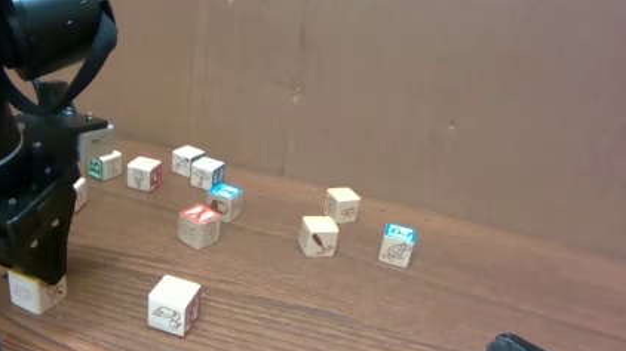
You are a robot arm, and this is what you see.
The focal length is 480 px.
In terms of distance to the camera, which is greater: the spot at [540, 214] or the spot at [8, 150]?
The spot at [540, 214] is more distant.
If I drew a straight line from the spot at [540, 214] to the spot at [189, 253], how long would it be? [inches]
That's roughly 16.4 inches.
In this image, is the spot at [3, 345] over 20 inches away from the camera?
no
Estimate how far from the lens the spot at [447, 105] is. [inches]
I'd say 23.0 inches.
Please compute the straight-line distance between the spot at [3, 345] and the spot at [447, 105]. [inches]
About 19.8 inches apart.
Looking at this photo, what's the depth of the spot at [252, 128]? [inches]
Roughly 25.5 inches from the viewpoint.
